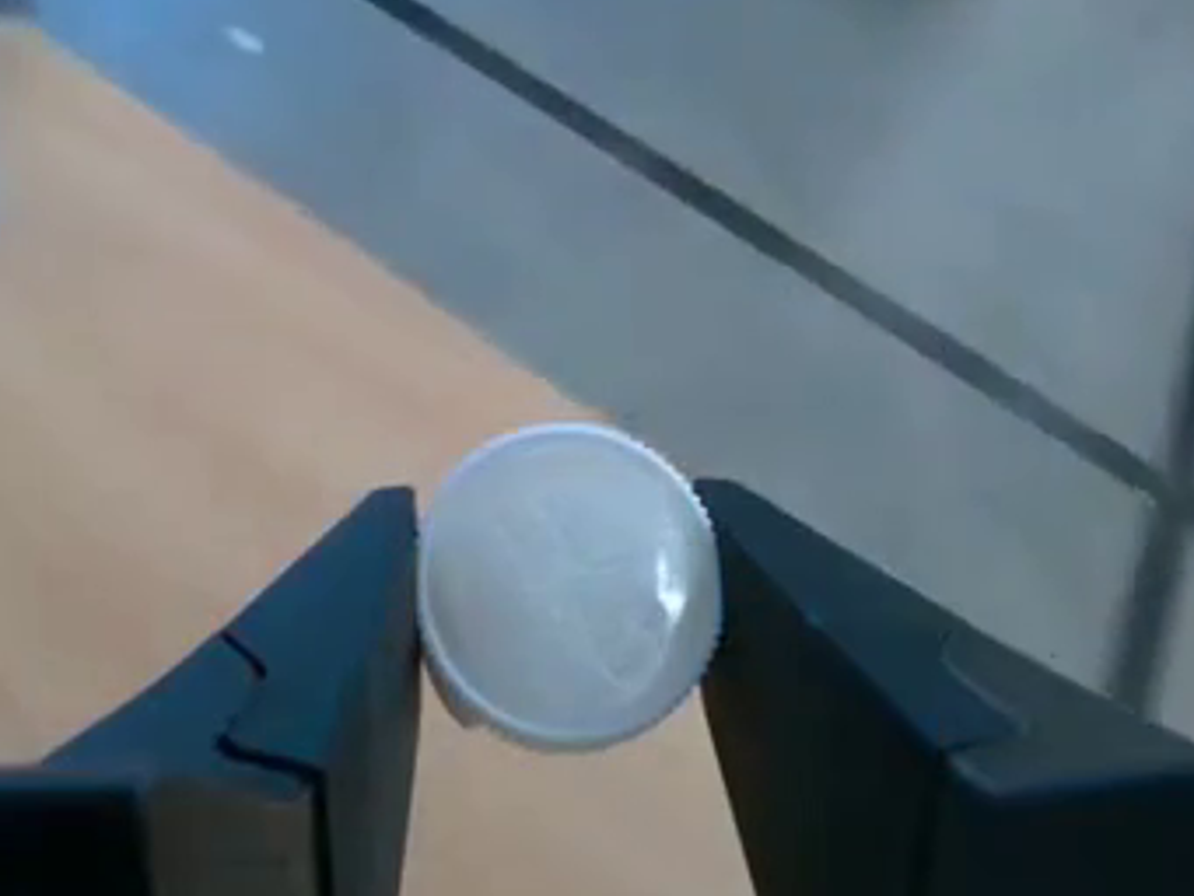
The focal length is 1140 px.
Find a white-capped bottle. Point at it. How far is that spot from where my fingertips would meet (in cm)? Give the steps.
Where the fingertips would meet: pixel (566, 531), depth ≈ 10.9 cm
White-capped bottle: pixel (568, 586), depth ≈ 9.2 cm
Ahead = object depth − fingertip depth = 9.2 − 10.9 = -1.7 cm
Right of the fingertips ≈ -0.1 cm
Down from the fingertips ≈ 0.2 cm
Straight-line distance = √(ahead² + right² + down²) = √((-1.7)² + (-0.1)² + 0.2²) = 1.7 cm
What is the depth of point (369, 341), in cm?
28.8
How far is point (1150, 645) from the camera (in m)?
1.59
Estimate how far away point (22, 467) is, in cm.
24.3
